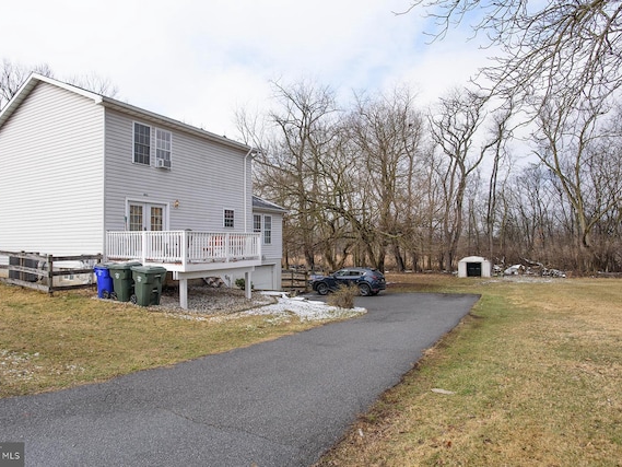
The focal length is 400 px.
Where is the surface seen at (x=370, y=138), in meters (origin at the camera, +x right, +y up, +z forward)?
(3.78, 6.13, 25.76)

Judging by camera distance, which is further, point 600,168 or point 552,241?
point 552,241

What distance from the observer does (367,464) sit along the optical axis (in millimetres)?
3245

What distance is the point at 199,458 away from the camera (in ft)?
10.5

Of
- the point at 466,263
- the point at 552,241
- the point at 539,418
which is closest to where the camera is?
the point at 539,418

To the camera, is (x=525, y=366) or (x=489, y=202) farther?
(x=489, y=202)

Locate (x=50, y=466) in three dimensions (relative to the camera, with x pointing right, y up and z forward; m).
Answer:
(-2.01, -1.79, 3.01)

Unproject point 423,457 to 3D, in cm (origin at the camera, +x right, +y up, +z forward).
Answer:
(92, -184, 329)

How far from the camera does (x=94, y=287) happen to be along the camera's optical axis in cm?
1211

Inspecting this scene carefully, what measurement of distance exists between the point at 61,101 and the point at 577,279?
107 feet

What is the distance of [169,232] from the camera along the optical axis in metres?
10.9

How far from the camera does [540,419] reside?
406 centimetres

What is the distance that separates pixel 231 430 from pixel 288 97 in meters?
28.5

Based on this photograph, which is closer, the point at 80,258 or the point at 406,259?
the point at 80,258

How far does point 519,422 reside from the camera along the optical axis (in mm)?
3959

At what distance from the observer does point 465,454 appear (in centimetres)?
332

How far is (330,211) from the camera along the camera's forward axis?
26211mm

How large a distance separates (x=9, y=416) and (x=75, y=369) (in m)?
1.67

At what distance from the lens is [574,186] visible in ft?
112

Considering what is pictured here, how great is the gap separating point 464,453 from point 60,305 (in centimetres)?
1019

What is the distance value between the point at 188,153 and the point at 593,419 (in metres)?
14.5

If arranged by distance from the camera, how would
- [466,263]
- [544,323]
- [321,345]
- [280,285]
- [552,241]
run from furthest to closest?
[552,241], [466,263], [280,285], [544,323], [321,345]

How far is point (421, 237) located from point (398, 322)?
13690mm
